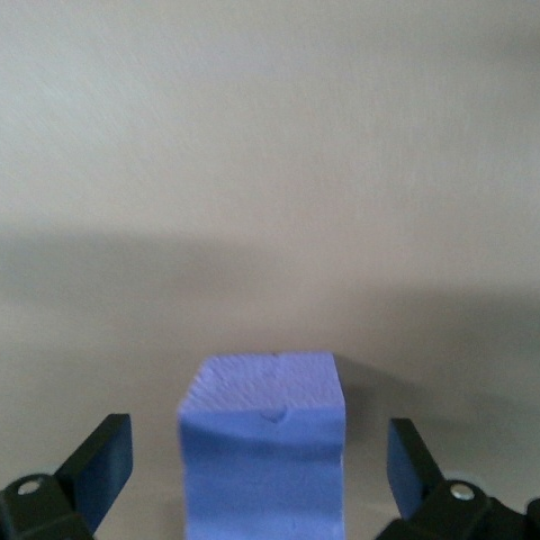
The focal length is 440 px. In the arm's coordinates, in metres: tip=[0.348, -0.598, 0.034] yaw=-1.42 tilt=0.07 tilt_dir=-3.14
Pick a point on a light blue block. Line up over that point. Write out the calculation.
Light blue block: at (260, 415)
Spot straight below the gripper: (260, 439)
Gap right in the image ≈ 0.001 m
Gap up in the image ≈ 0.021 m
Image right, in the arm's axes = (cos(yaw), sin(yaw)) = (cos(-1.42), sin(-1.42)) = (0.150, -0.989)
Image up, in the arm's axes = (-sin(yaw), cos(yaw)) = (0.989, 0.150)
Move = gap right · image right + gap up · image up = 0.001 · (0.150, -0.989) + 0.021 · (0.989, 0.150) = (0.021, 0.002) m
New position = tip + move = (0.348, -0.598) + (0.021, 0.002) = (0.369, -0.596) m
Length of the move = √(0.021² + 0.002²) = 0.021 m
Lined up before the move (within 0.02 m)? 0.021 ≥ 0.02, so no
